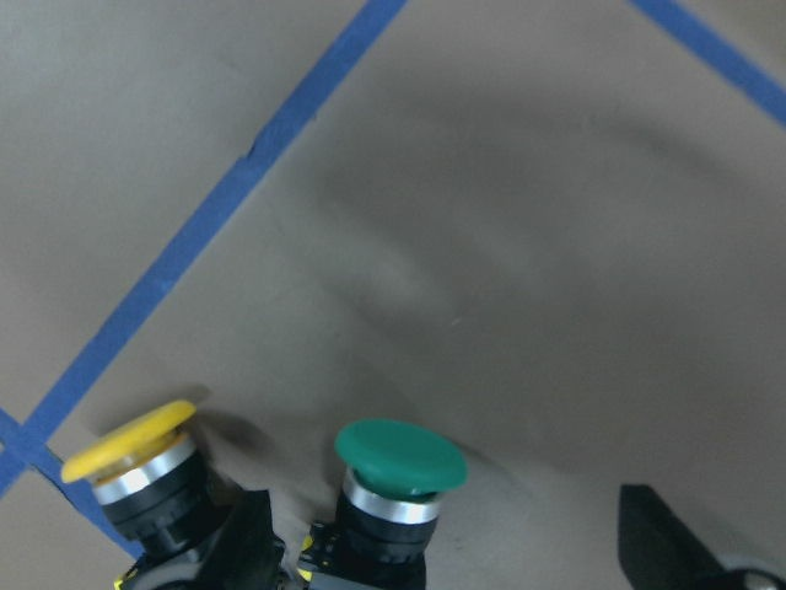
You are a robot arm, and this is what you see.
the yellow button @ column 151, row 427 sideways correction (meters; use signs: + is left): 0.082
the yellow button @ column 151, row 427 vertical alignment error from the tool axis, hand camera (meters; positive means up): 0.020
